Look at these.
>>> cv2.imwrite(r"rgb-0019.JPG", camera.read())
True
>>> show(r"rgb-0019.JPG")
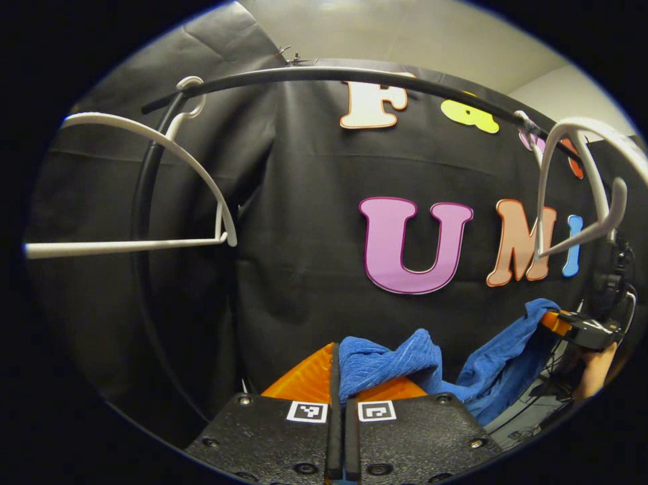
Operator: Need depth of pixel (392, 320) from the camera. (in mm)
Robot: 527 mm
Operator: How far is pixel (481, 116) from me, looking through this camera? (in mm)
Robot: 459 mm
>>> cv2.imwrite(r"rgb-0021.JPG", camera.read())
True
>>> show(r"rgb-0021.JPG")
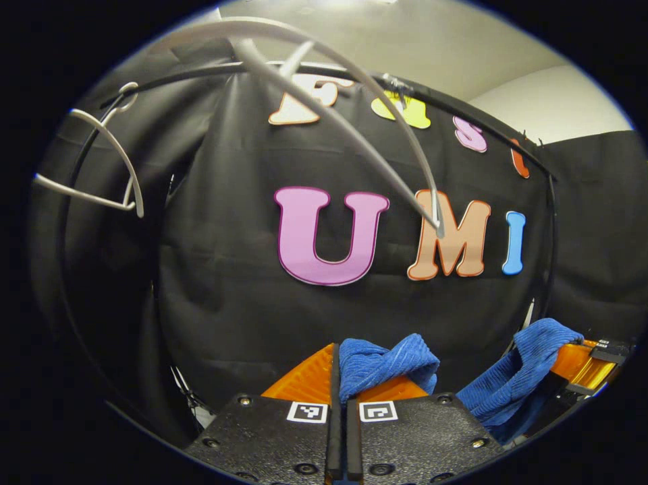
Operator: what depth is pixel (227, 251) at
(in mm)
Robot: 529 mm
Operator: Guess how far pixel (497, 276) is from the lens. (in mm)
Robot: 575 mm
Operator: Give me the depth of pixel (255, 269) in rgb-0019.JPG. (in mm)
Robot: 540 mm
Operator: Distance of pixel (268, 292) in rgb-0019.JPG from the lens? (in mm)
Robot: 540 mm
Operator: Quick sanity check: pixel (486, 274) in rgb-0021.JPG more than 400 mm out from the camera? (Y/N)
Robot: Y
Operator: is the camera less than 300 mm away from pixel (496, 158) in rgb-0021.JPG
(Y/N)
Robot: N
